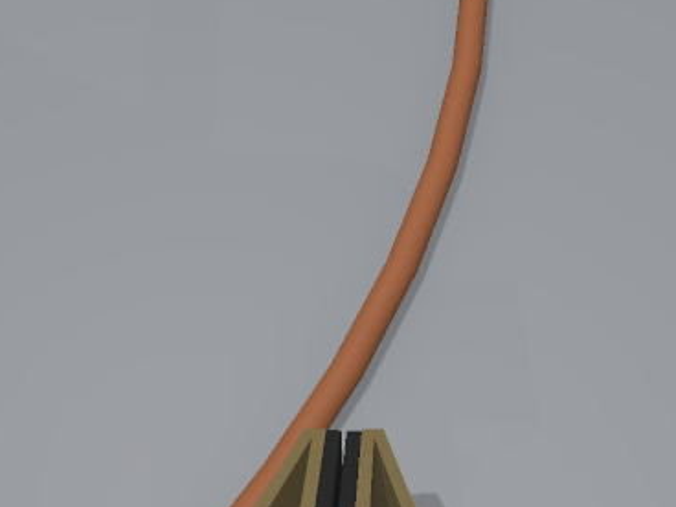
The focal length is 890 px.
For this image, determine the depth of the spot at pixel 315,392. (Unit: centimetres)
16.2cm

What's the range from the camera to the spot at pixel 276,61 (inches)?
8.0in

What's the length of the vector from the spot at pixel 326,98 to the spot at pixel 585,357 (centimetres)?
8.0cm

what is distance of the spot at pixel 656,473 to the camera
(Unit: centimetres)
15.4cm

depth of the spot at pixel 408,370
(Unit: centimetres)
16.8cm

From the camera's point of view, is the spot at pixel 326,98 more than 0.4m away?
nope

